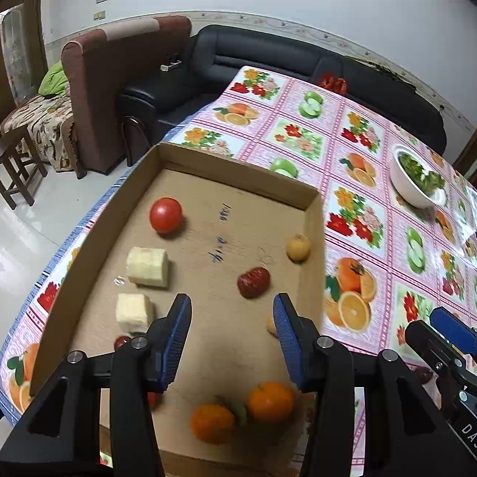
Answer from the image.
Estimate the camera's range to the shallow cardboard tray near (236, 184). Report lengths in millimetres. 270 millimetres.
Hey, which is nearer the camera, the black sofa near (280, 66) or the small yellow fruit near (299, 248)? The small yellow fruit.
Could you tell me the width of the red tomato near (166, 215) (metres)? 0.033 metres.
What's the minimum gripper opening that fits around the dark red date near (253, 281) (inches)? 1.3 inches.
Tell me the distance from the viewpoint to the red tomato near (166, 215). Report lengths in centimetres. 20.5 centimetres.
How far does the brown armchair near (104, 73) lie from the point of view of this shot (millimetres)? 780 millimetres.
